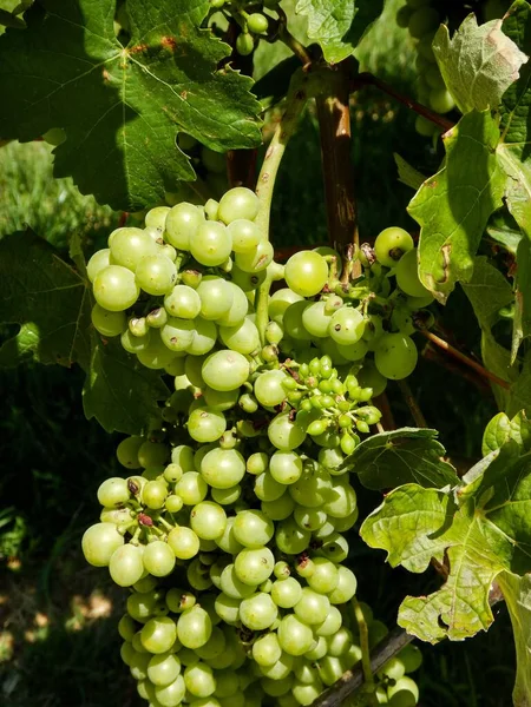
Distance, the grape bunch at <246, 449> to the surface at <391, 311>?
Answer:
distance from the grape bunch at <246, 449> to the surface at <391, 311> is roughly 79 mm
What's the camera's distance to the green grape at <395, 356>?
Answer:
From the viewpoint of this photo, the green grape at <395, 356> is 475 mm away.
Camera distance of the grape bunch at <246, 449>?
Answer:
The distance between the lens and the grape bunch at <246, 449> is 510 mm.
Please verify whether the lens is less than 900 mm from the surface at <391, 311>.
Answer:
Yes
